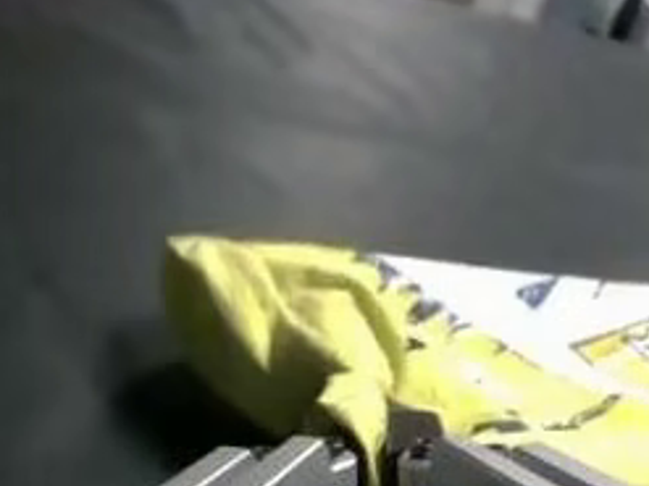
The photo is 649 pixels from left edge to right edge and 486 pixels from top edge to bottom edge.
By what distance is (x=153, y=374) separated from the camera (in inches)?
11.91

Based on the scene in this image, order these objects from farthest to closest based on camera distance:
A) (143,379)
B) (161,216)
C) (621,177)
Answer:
(621,177) > (161,216) > (143,379)

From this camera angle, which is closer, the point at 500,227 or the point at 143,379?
the point at 143,379

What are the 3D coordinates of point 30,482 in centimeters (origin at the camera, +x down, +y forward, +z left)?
(7.1, 25.8, 8.7)

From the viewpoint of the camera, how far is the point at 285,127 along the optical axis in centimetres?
46.4

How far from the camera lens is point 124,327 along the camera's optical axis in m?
0.319

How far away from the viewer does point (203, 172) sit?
414mm

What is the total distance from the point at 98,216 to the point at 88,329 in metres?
0.071

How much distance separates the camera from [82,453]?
0.270m

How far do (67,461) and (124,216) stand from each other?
5.21 inches

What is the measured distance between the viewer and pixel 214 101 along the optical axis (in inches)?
18.62

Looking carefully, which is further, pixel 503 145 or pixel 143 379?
pixel 503 145

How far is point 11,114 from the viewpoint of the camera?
16.82 inches

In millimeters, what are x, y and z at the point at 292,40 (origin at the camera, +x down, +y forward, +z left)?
(-131, 557, 20)

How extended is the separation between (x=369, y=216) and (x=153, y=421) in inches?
6.20

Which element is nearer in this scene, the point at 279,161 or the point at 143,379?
the point at 143,379

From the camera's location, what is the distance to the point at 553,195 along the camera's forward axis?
0.450 meters

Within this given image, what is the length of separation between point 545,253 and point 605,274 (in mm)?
29

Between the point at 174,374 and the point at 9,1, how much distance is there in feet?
1.099

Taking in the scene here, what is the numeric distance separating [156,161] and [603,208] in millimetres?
229

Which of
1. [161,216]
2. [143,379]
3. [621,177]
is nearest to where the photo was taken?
[143,379]

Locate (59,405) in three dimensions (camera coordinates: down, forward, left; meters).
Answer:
(0.053, 0.284, 0.086)

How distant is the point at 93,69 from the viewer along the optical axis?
0.481 metres
